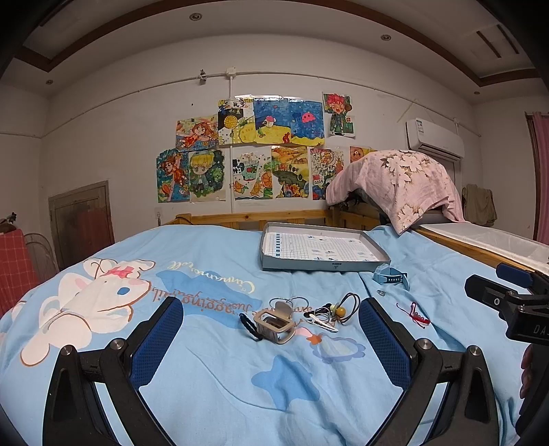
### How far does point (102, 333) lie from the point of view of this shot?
0.191 m

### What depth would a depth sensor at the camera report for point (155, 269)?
0.390 m

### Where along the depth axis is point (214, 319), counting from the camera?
0.298 m

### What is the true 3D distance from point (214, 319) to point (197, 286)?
0.105 m

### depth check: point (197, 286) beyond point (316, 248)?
no

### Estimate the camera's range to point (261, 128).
1.309 m

